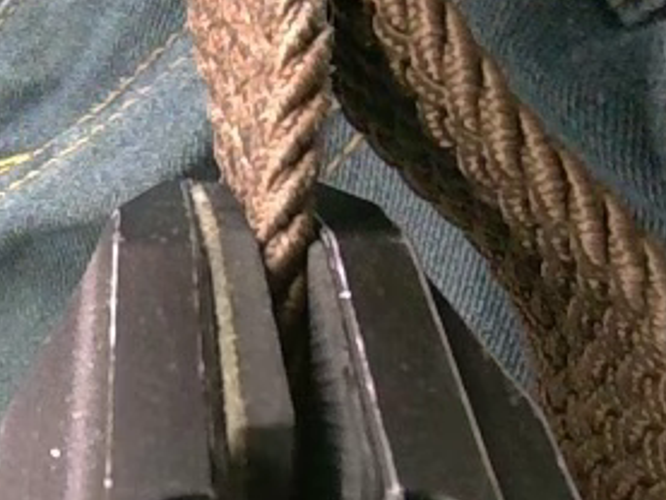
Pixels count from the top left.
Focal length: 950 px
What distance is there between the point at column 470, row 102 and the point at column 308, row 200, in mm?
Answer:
Around 16 mm.
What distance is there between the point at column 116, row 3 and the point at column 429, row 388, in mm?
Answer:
Around 130 mm.
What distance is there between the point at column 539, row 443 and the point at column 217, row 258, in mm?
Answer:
Around 27 mm.
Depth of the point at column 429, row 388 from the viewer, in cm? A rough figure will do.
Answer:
Around 7 cm.
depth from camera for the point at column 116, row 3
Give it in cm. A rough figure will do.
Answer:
Around 17 cm.
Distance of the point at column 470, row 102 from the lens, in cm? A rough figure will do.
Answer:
Around 8 cm.
